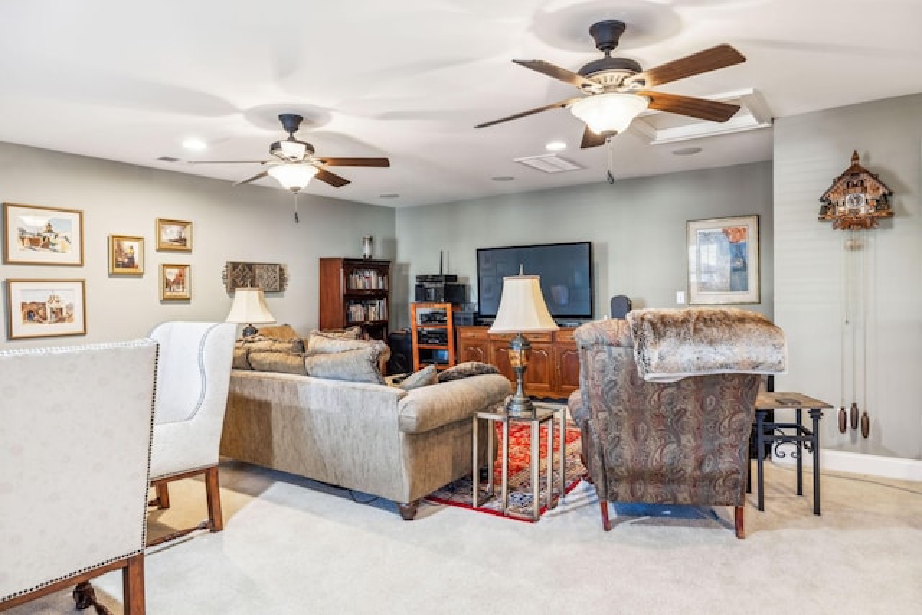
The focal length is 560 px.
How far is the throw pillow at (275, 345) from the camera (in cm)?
353.7
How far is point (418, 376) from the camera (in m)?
3.014
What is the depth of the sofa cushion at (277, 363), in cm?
339.6
